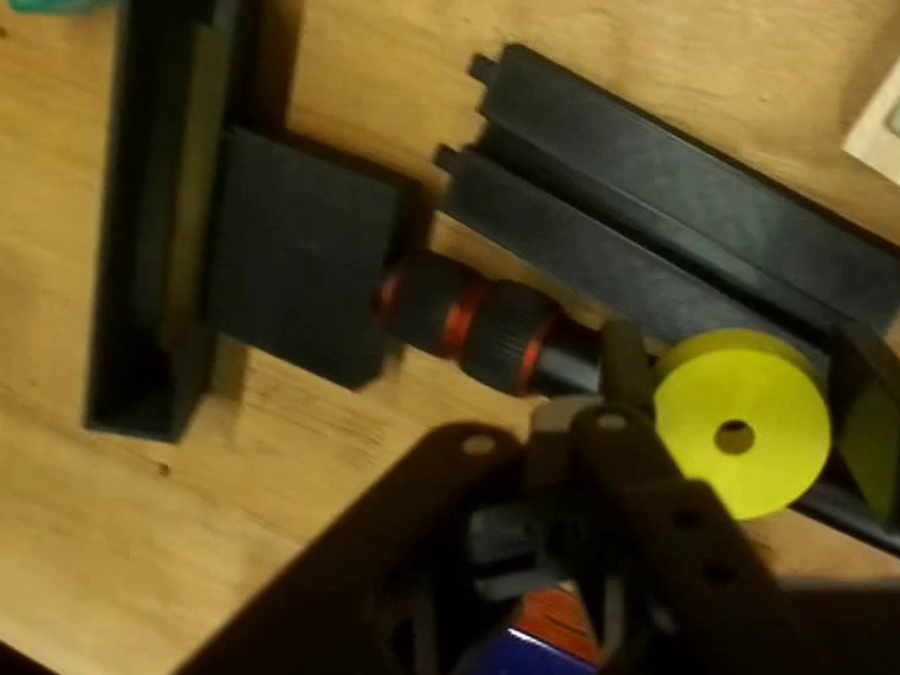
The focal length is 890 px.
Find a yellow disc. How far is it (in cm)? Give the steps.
Pixel: (741, 403)
Opposite edges: (709, 334), (777, 510)
Size in the image = √((777 − 709)² + (510 − 334)²) = 189 px
Physical size ≈ 3.5 cm
Depth = focal length × physical size ÷ size in the image = 890 × 3.5 ÷ 189 = 16.5 cm
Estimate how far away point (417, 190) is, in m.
0.333
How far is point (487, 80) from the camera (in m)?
0.308
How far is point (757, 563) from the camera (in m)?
0.090
